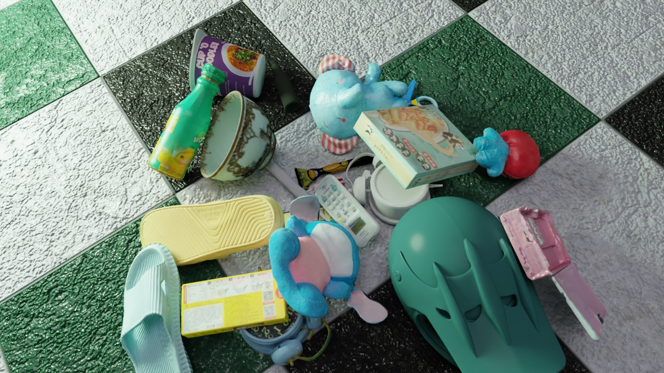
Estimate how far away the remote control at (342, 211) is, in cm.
79.0
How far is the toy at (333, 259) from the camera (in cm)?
69.5
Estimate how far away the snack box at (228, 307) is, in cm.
69.1
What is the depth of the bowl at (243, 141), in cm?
83.5
